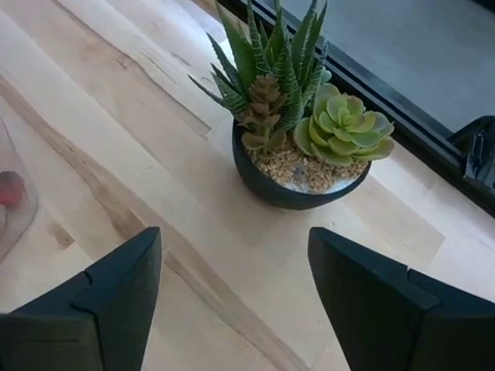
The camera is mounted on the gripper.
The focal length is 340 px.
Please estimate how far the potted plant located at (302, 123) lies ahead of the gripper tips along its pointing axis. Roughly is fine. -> Roughly 0.13 metres
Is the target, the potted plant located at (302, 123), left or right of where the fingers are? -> Right
